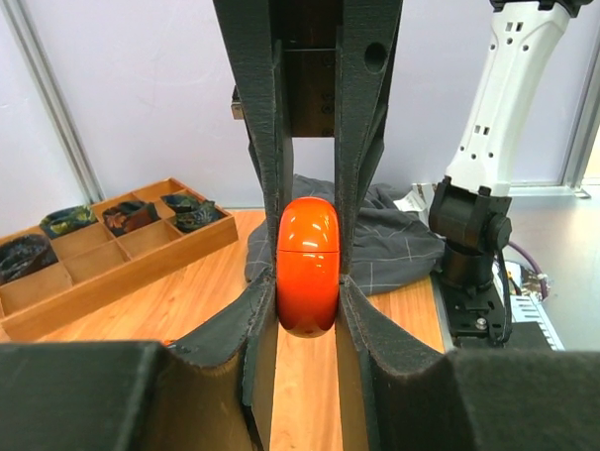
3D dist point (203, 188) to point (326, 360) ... 21.8 inches.
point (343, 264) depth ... 6.0 inches.
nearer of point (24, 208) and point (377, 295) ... Point (377, 295).
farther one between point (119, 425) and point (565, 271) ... Point (565, 271).
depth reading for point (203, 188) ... 34.5 inches.
